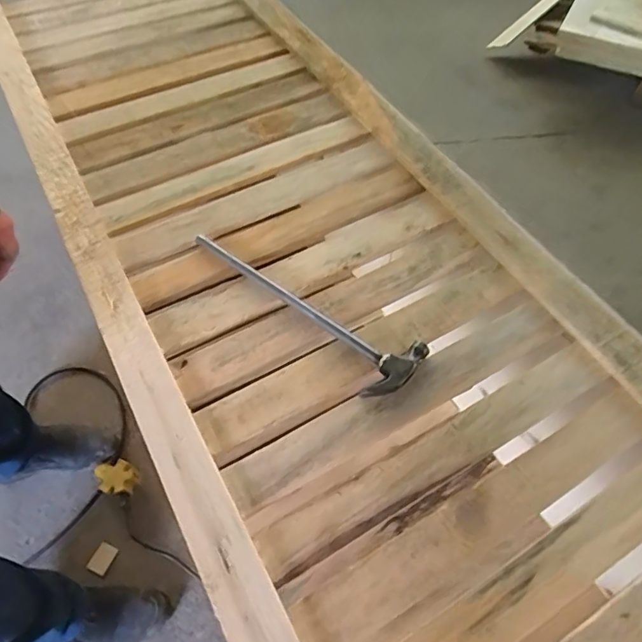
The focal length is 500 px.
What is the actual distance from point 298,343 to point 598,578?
42.7 cm

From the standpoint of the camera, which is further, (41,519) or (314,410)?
(41,519)

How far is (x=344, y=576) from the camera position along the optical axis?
52.4 centimetres

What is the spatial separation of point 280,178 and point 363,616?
25.98 inches

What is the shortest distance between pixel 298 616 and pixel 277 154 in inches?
27.61

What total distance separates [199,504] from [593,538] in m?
0.432

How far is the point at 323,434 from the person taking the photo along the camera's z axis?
0.599m

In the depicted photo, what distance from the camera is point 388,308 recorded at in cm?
70.9

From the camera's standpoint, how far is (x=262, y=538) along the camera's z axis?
0.544 meters

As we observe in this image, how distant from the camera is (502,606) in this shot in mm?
511

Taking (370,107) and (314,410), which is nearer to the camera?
(314,410)

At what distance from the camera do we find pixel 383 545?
1.765 ft

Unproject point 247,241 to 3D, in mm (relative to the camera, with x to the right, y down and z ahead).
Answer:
(-113, -123, 768)

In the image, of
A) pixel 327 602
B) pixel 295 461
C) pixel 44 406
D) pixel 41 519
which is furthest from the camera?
pixel 44 406

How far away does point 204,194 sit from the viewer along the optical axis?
82.7 centimetres

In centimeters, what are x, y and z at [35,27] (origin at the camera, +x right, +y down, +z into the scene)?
(-61.5, -63.3, 107.0)

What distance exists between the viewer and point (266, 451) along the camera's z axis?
58.8 centimetres

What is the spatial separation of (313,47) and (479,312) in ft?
2.221

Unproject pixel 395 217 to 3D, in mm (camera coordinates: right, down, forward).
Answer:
(124, -172, 825)

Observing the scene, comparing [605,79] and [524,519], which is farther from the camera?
[605,79]

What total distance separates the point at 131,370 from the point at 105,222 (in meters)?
0.277

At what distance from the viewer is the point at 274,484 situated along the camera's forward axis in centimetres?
57.3

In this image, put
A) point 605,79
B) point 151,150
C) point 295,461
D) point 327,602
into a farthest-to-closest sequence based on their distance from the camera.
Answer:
point 605,79, point 151,150, point 295,461, point 327,602
